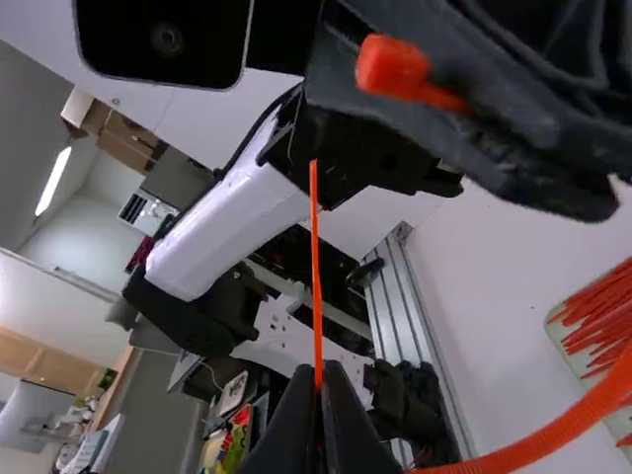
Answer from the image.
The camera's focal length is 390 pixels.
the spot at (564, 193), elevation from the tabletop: 48.7 centimeters
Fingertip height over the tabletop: 46.8 centimeters
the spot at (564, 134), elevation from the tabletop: 49.3 centimeters
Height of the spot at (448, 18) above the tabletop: 50.4 centimeters
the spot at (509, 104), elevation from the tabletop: 49.6 centimeters
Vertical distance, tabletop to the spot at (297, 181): 45.9 centimeters
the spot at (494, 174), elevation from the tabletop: 49.3 centimeters
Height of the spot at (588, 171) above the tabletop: 48.6 centimeters
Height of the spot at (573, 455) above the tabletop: 0.0 centimeters
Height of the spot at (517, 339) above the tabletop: 0.0 centimeters
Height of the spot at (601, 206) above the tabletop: 48.2 centimeters
